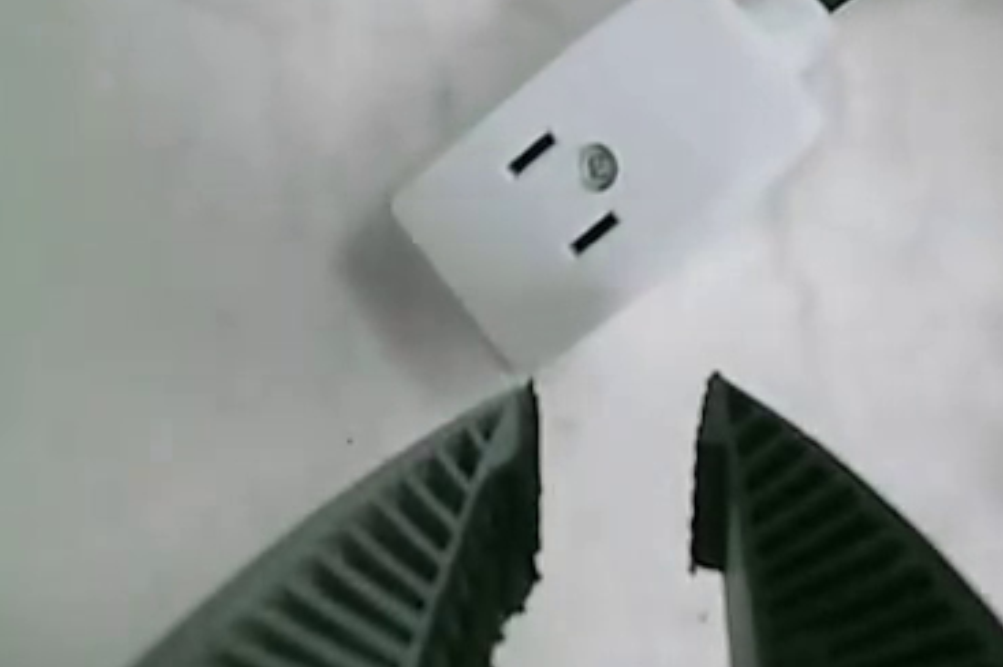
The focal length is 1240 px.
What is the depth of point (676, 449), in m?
0.148
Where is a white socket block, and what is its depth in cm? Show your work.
Pixel: (649, 138)
Edges: (453, 289), (803, 17)
Size in the image = sqrt((803 - 453)^2 + (289 - 17)^2) = 443 px
Actual size: about 4.7 cm
Depth = focal length * actual size / size in the image = 1240 * 4.7 / 443 = 13.2 cm
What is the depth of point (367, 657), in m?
0.087
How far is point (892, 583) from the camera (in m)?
0.096
